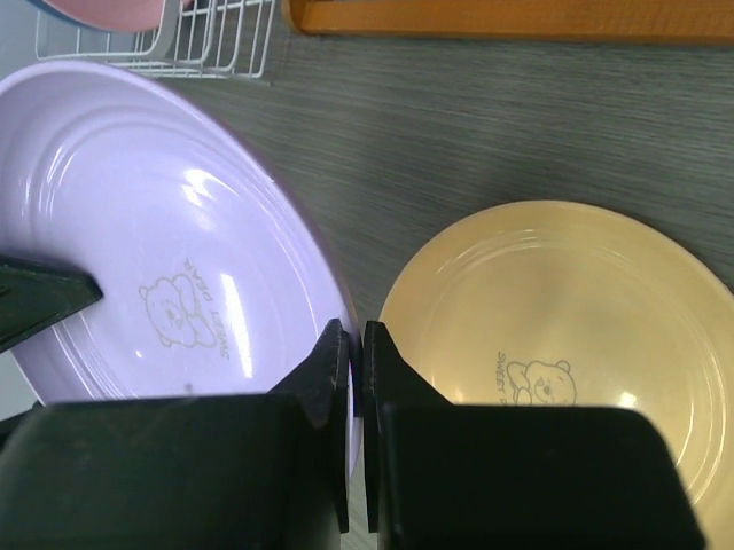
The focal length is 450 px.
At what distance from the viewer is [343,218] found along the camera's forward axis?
0.34 m

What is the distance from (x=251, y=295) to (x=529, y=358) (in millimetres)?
152

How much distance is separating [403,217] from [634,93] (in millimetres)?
148

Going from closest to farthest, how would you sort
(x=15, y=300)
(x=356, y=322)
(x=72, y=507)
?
(x=72, y=507) < (x=356, y=322) < (x=15, y=300)

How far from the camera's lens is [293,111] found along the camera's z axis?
0.38 meters

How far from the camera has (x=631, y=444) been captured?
3.2cm

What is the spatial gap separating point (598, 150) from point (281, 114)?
264 mm

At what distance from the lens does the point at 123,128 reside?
15.9 centimetres

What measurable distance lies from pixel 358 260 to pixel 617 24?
0.21 m

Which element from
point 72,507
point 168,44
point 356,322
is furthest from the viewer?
point 168,44

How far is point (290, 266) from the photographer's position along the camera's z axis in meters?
0.15

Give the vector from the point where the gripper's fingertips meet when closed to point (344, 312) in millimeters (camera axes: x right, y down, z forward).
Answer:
(-4, -7, -21)

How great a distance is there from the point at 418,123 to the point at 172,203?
18.4 cm

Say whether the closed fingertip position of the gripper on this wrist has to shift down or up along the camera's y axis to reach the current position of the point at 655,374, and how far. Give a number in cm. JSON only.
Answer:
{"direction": "down", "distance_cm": 2.7}

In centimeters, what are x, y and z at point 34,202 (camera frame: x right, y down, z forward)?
(-14.5, -3.1, 19.3)

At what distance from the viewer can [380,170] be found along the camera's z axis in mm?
321

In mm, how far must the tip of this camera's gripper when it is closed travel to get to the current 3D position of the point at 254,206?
55

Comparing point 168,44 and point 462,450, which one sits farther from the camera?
point 168,44

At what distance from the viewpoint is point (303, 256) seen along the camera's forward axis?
0.15 metres

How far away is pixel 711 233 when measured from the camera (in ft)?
0.65

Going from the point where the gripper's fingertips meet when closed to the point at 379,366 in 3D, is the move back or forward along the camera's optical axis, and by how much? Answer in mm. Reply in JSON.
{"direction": "back", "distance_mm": 49}

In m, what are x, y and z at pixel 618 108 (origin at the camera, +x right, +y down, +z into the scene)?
(0.125, -0.083, 0.223)

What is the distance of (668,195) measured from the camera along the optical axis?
209 millimetres

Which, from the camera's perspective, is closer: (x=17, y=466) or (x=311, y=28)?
(x=17, y=466)

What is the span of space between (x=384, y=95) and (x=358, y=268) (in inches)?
4.92

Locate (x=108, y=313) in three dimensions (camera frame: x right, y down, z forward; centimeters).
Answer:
(-12.4, 1.9, 21.3)

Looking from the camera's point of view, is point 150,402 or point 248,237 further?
point 248,237
